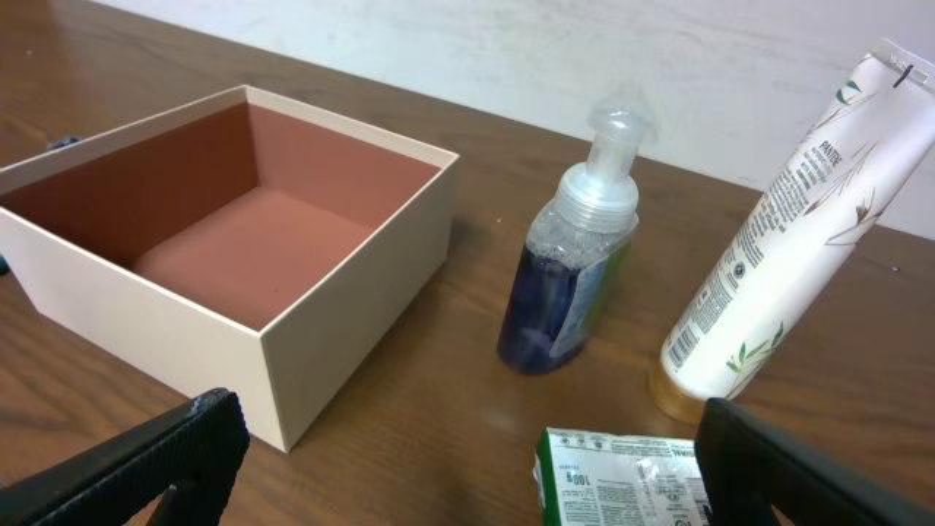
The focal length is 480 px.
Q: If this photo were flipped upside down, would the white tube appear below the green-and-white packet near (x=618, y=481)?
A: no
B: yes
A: B
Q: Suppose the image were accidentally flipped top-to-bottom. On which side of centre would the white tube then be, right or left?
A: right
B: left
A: A
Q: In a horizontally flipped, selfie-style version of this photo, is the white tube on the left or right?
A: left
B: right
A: A
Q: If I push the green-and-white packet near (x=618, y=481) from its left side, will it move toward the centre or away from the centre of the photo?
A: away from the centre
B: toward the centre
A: A
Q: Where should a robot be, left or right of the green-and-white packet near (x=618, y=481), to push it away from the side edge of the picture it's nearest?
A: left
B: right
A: B
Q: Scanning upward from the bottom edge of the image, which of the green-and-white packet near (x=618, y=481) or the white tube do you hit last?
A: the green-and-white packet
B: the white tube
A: B
